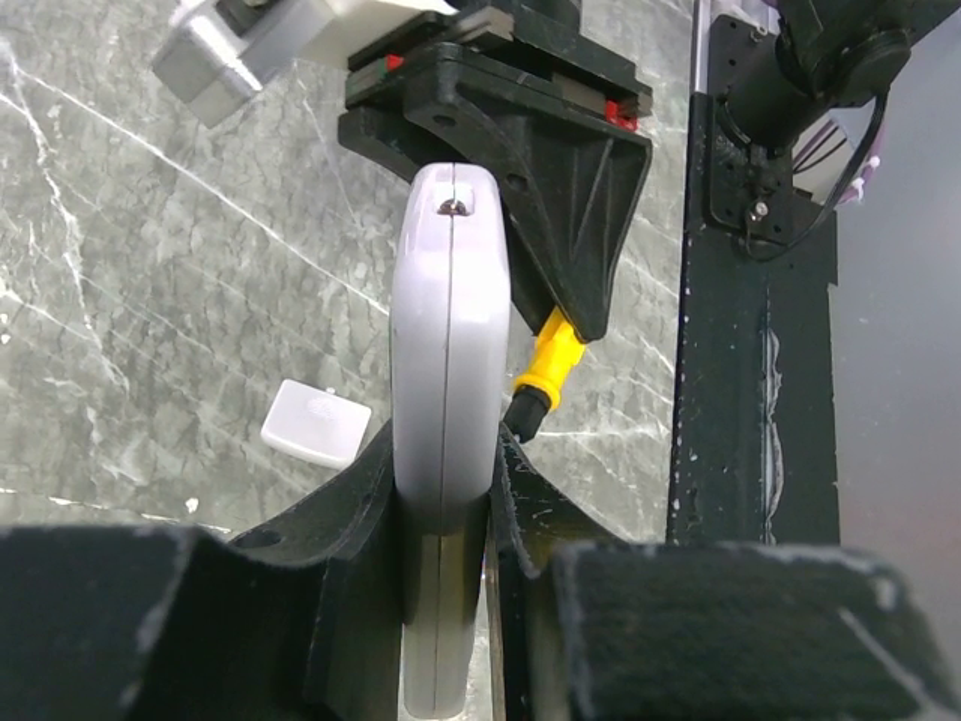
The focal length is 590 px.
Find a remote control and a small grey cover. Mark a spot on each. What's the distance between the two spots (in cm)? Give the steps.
Remote control: pixel (446, 346), depth ~ 7.8 cm
Small grey cover: pixel (316, 421), depth ~ 30.3 cm
Offset across the image ~ 8.6 cm
Depth offset = 30.3 - 7.8 = 22.5 cm
Distance = sqrt(offset across the image**2 + depth offset**2) = sqrt(8.6**2 + 22.5**2) = 24.1 cm
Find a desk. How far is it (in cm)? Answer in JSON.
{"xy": [150, 271], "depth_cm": 30.8}
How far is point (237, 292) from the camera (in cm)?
31.7
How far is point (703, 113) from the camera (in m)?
0.442
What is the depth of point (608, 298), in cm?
23.9
